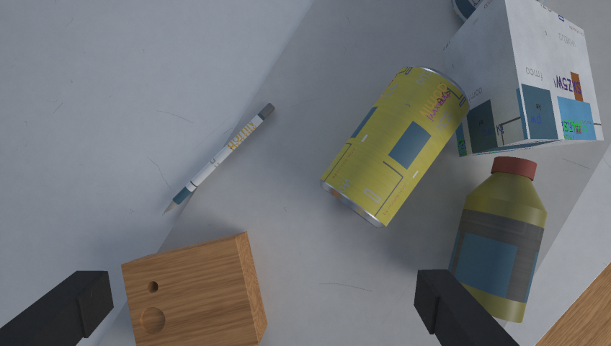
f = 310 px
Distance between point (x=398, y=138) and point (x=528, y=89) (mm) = 86mm
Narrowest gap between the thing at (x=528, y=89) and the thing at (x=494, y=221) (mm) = 5mm
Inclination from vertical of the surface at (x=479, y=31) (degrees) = 0°
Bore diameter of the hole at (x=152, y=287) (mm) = 9mm
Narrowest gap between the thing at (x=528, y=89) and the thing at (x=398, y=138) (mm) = 6mm
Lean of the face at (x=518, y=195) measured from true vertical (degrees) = 55°
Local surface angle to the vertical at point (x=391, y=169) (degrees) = 80°
